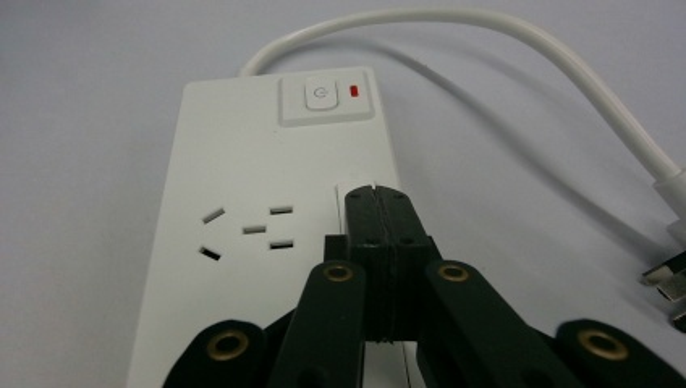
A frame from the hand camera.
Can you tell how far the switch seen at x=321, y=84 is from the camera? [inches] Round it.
approx. 6 in
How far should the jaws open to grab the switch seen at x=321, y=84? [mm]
approx. 13 mm
